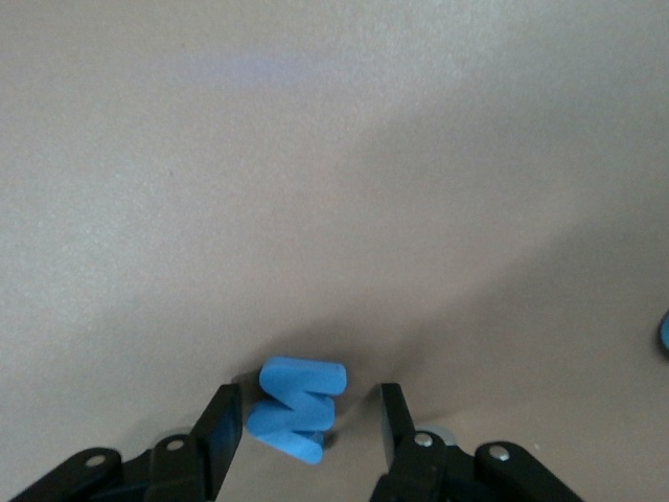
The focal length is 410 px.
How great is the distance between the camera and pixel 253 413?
6.19 inches

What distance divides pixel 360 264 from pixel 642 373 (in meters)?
0.12

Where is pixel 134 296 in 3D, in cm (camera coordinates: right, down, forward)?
(-7.8, 1.7, 15.5)

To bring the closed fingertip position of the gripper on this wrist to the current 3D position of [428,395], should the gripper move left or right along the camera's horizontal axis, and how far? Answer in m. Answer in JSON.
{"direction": "right", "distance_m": 0.047}

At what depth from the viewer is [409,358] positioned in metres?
0.16

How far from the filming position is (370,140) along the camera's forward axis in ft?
0.47

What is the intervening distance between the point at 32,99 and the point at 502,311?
0.19m

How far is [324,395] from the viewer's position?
0.16m

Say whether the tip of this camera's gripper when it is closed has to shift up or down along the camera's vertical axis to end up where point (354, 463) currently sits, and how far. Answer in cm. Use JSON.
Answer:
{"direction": "down", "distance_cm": 2.7}

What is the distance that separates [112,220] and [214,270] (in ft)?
0.14

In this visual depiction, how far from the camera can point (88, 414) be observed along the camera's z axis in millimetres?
164

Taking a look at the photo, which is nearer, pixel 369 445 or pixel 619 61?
pixel 619 61

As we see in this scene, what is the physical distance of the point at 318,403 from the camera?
0.506ft

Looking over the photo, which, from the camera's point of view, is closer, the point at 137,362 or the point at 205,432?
the point at 205,432

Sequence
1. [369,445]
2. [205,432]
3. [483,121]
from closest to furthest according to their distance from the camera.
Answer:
[205,432] < [483,121] < [369,445]

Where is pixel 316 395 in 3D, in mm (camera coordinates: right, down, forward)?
(-8, 55, 155)

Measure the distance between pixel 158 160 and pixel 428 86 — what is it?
99mm

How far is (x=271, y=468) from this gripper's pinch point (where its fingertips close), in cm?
3.4

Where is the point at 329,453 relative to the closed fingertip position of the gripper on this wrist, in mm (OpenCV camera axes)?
(8, 22, 1)

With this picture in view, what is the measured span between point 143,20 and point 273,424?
0.15 meters

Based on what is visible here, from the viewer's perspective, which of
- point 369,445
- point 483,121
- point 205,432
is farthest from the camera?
point 369,445

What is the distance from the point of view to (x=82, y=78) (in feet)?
0.46

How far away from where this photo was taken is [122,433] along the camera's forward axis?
0.17 m

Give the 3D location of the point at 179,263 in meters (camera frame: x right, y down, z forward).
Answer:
(-0.059, 0.004, 0.152)

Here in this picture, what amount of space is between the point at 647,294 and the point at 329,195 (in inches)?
4.91

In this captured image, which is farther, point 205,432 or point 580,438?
point 580,438

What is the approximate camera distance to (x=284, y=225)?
14.9 cm
